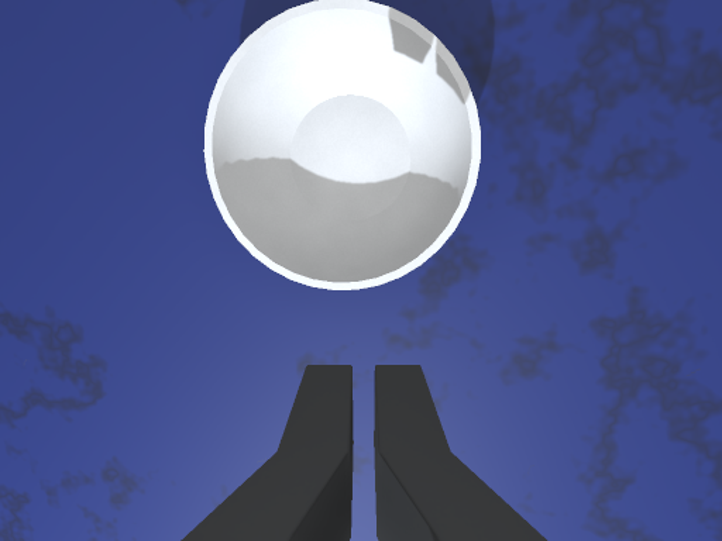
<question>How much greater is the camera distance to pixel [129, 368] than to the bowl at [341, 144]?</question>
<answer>About 4.1 centimeters</answer>
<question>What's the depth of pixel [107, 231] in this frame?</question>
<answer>About 19.4 centimeters</answer>
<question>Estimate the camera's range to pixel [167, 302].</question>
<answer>About 19.8 centimeters</answer>
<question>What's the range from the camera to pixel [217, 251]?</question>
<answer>About 18.9 centimeters</answer>
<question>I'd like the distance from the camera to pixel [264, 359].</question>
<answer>About 19.8 centimeters</answer>
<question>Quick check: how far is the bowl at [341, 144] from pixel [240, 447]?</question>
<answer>About 16.1 centimeters</answer>
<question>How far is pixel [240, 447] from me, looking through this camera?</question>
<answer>About 21.1 centimeters</answer>
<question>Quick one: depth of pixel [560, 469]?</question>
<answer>About 19.1 centimeters</answer>
